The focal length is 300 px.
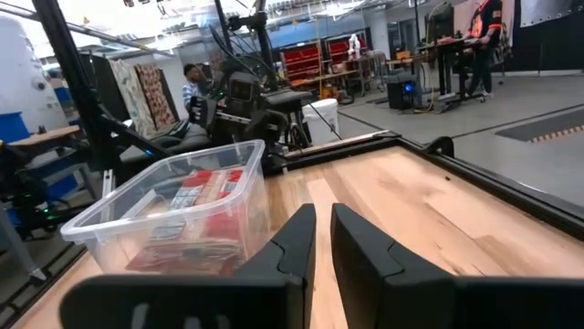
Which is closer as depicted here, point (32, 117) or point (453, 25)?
point (32, 117)

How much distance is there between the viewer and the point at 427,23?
5.045 m

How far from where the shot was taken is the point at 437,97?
5117 mm

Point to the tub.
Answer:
(173, 206)

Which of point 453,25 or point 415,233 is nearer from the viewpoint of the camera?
point 415,233

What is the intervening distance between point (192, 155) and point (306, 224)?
47.1 cm

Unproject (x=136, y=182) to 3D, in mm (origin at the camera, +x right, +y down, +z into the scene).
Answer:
(-240, 26, 435)

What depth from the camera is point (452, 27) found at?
4.978 meters

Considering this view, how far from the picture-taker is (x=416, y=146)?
0.723 meters

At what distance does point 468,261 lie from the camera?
0.318m

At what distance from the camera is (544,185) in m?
2.145

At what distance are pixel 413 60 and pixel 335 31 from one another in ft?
5.063

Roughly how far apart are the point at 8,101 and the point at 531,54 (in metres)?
7.058

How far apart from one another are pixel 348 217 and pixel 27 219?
235.5 centimetres

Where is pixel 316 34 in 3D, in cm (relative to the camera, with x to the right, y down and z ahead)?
(35.1, -237.1, 531.7)

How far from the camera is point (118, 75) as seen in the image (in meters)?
1.760

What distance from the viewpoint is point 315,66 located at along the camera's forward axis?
5.424m

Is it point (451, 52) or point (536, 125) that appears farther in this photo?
point (451, 52)
